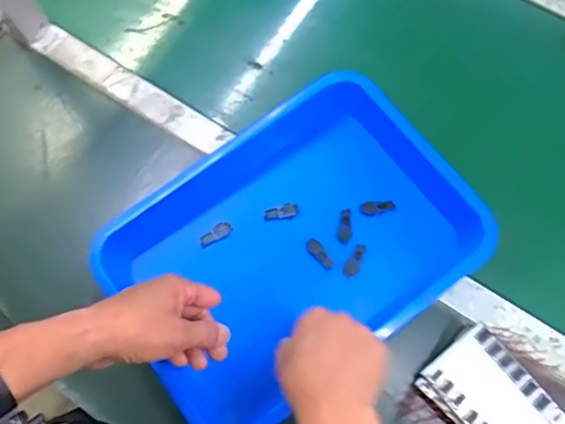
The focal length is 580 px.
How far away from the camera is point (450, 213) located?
2.050ft

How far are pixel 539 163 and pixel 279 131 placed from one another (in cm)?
49.9

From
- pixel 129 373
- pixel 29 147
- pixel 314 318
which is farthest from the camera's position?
pixel 29 147

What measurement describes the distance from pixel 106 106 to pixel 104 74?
43 mm

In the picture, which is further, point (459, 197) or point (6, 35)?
point (6, 35)

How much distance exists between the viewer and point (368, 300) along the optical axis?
0.618 metres

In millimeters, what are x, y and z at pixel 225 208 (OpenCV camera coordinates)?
(-65, -4, 652)

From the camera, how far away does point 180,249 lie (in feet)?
2.101

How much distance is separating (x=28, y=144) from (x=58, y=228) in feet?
0.350

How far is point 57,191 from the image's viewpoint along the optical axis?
68.9cm

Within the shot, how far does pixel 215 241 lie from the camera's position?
0.645 metres

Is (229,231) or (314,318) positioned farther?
(229,231)

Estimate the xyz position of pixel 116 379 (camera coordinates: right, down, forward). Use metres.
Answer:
(-0.174, 0.175, 0.606)

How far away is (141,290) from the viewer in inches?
19.04

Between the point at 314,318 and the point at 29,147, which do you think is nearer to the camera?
the point at 314,318

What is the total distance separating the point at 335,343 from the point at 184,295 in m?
0.134

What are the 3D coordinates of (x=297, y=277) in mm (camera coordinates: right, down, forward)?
(17, 72, 633)

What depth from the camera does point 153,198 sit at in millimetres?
620

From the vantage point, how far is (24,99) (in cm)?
72.0

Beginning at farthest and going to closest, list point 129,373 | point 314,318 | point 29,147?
point 29,147, point 129,373, point 314,318

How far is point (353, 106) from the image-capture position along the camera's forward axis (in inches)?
25.75

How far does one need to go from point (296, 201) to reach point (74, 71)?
33.0 centimetres

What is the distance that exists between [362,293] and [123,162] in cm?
31.8
